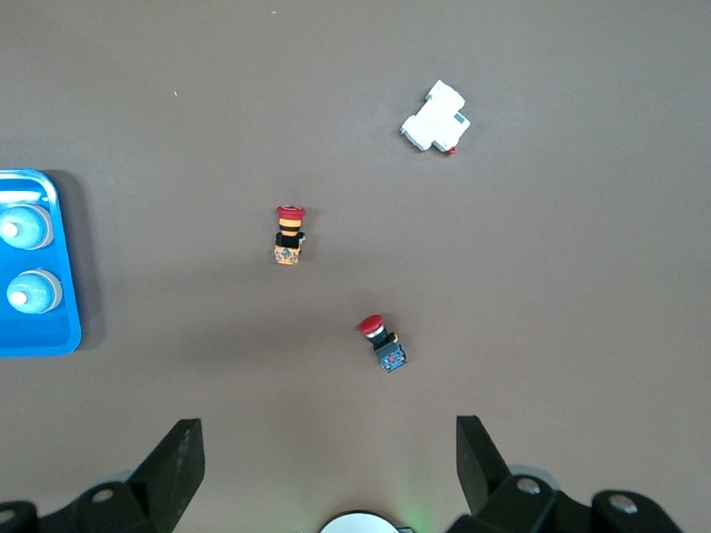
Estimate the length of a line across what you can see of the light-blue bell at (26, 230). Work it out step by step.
Real size ≈ 6.0 cm
Edge pixels: (26, 204), (26, 249)
Size in pixels = 249 - 204 = 45 px
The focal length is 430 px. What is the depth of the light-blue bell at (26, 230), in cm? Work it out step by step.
Depth = focal length * real size / size in pixels = 430 * 6.0 / 45 = 57.3 cm
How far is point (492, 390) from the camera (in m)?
0.646
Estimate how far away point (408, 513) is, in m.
0.689
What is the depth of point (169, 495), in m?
0.122
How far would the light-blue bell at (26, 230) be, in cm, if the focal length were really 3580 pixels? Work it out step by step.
Depth = focal length * real size / size in pixels = 3580 * 6.0 / 45 = 477.3 cm
